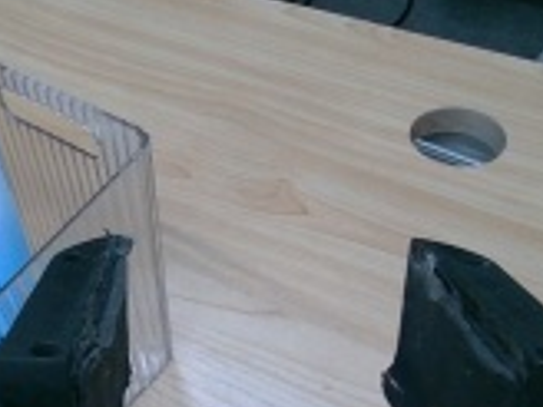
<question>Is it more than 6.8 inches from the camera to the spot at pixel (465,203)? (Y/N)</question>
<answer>Y</answer>
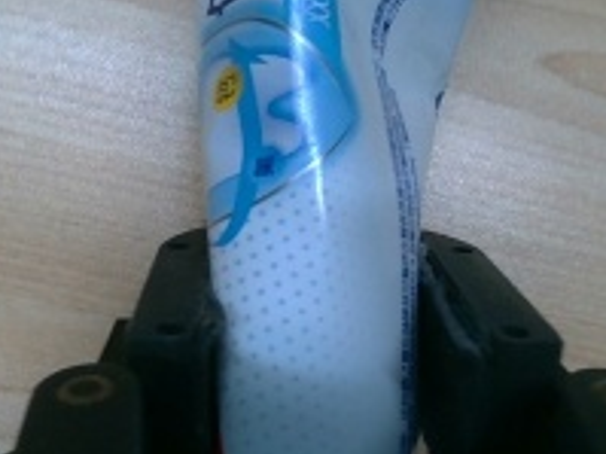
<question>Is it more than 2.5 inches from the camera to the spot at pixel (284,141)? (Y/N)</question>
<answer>Y</answer>
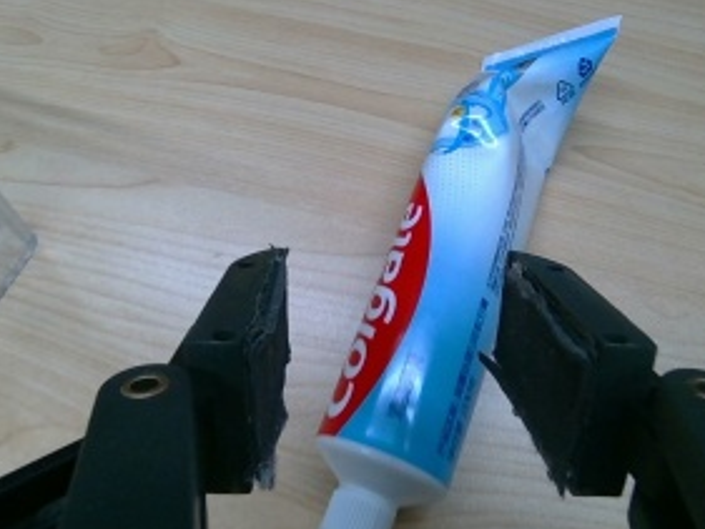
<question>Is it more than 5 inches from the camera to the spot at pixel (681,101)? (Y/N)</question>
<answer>Y</answer>
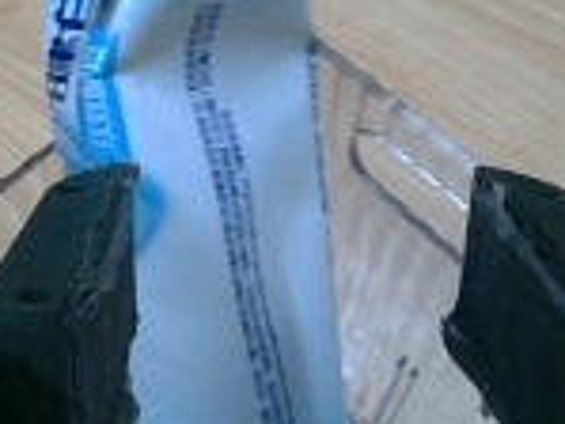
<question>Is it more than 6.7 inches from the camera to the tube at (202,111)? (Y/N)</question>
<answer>N</answer>
